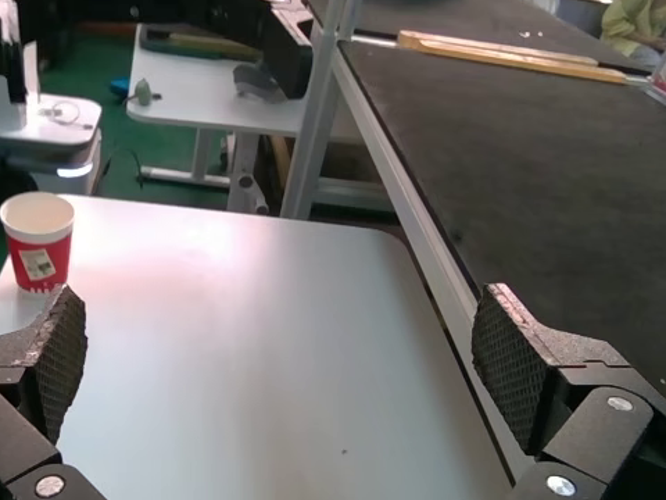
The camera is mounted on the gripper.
Point [361, 186] and point [343, 213]: distance? (Unit: cm) Just the number.
7.0

Guess how far point [343, 213] is from the lens. (Unit: cm) Just the number.
134.0

Find the distance between point [361, 186] and the camera. (Unit: cm) Just the number.
131.8

how far away is point [188, 372] from the camera in this shot
(Unit: cm) Just the number.
68.7

Distance of point [598, 204] from the lens? (Unit: cm) Just the number.
71.2

